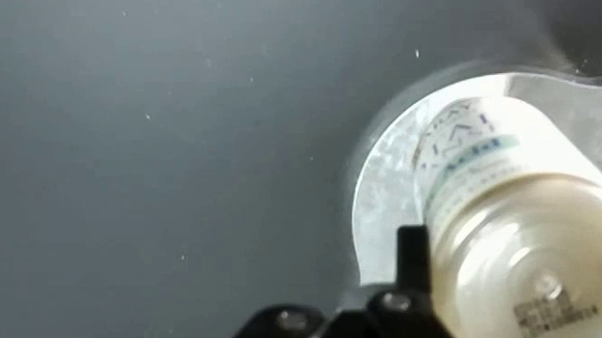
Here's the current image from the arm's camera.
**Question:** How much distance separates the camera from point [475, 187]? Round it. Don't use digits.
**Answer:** fifteen centimetres

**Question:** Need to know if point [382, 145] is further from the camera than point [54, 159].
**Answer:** no

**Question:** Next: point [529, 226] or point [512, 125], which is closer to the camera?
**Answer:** point [529, 226]

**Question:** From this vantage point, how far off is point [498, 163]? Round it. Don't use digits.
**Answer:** fifteen centimetres

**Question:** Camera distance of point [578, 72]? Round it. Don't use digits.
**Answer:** twenty-nine centimetres

